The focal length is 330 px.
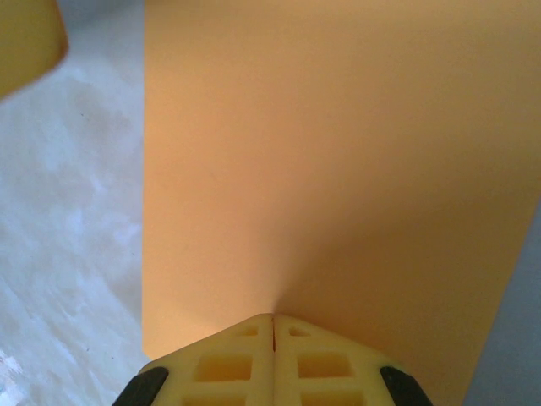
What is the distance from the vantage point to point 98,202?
11.9 centimetres

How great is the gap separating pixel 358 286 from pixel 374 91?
0.044 meters

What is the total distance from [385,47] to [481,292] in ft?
0.175

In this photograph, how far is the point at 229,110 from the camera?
0.282 feet

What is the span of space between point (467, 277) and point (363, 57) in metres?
0.050

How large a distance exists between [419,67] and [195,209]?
0.067 metres

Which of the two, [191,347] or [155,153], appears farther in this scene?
[155,153]

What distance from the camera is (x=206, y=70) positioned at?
8.7cm

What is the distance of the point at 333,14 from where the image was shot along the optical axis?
0.069 m

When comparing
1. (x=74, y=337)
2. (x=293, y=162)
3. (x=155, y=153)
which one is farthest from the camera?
(x=74, y=337)

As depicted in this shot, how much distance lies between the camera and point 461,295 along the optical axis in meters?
0.069

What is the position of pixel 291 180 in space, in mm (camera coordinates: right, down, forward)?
(5, -6, 82)

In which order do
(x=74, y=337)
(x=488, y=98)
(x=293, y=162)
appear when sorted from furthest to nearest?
1. (x=74, y=337)
2. (x=293, y=162)
3. (x=488, y=98)

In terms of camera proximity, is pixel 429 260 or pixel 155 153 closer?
pixel 429 260

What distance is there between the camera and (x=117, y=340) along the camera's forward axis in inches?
5.21

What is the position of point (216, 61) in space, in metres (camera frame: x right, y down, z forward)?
(-0.014, -0.037, 0.085)

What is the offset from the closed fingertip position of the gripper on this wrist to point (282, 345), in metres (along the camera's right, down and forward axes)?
(0.002, -0.005, -0.021)

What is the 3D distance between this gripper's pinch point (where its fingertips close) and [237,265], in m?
0.021

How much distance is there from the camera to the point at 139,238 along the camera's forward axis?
113mm

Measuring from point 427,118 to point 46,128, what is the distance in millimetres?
131

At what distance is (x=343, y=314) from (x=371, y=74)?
0.184 ft

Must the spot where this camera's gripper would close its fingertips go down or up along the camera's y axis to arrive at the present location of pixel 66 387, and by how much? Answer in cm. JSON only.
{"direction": "down", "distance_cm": 5.4}

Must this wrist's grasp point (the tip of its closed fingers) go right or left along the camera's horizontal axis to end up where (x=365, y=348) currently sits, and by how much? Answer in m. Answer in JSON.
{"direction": "right", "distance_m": 0.020}

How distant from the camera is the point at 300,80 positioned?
0.248 feet

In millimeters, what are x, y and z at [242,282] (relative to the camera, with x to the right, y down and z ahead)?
(-8, 22, 96)

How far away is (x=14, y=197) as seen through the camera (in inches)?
5.76

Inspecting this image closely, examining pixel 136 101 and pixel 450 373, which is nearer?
pixel 450 373
